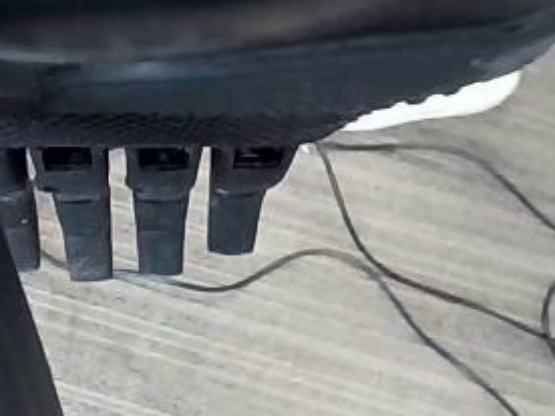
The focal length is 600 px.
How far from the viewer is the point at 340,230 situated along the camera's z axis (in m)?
0.680

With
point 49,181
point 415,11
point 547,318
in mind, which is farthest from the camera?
point 547,318

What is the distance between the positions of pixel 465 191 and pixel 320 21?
0.686 m

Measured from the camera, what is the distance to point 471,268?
701 mm

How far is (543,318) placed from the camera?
0.706 meters

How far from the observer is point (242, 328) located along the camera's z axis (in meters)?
0.636

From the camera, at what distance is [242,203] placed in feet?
0.551

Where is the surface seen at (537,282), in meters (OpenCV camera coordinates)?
(0.262, 0.076, 0.713)

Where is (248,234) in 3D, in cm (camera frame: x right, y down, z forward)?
(-0.9, 0.8, 18.3)

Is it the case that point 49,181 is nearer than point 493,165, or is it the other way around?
point 49,181

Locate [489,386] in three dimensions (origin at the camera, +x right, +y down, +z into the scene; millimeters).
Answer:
(204, 178, 678)

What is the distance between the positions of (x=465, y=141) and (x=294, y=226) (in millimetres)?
215

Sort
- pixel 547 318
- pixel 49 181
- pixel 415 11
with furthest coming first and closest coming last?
pixel 547 318, pixel 49 181, pixel 415 11

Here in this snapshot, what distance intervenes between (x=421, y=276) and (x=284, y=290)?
145mm

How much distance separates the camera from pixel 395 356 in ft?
2.178

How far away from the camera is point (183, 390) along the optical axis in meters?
0.611

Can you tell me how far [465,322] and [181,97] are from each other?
2.170 ft

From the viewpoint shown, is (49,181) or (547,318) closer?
(49,181)

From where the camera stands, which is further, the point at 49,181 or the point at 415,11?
the point at 49,181

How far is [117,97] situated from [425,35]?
3.3cm

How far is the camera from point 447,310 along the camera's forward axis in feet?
2.250

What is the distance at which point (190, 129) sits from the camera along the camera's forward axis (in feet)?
0.297

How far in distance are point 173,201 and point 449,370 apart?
1.892 ft
